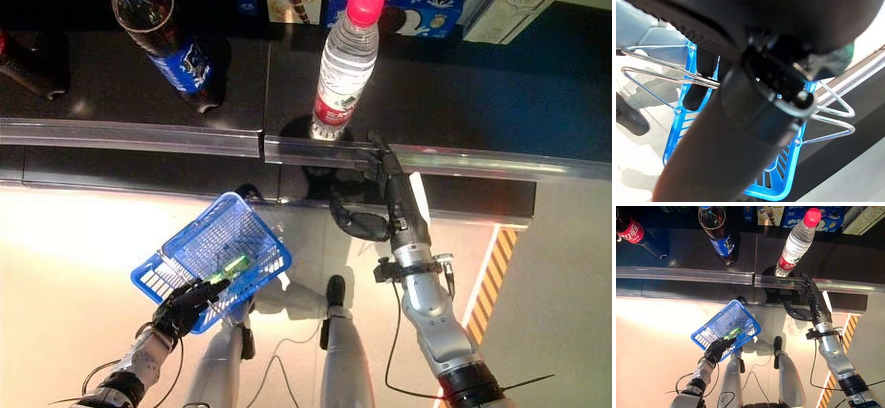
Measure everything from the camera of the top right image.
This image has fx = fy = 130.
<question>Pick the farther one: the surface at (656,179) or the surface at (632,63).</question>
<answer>the surface at (656,179)</answer>
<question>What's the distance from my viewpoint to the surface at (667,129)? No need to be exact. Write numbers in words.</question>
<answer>forty-four centimetres</answer>
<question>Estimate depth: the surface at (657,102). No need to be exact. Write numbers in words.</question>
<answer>forty-two centimetres</answer>
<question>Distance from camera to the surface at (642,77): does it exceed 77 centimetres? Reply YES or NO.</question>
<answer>NO</answer>
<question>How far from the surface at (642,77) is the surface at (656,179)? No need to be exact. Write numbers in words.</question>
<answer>thirty-eight centimetres</answer>
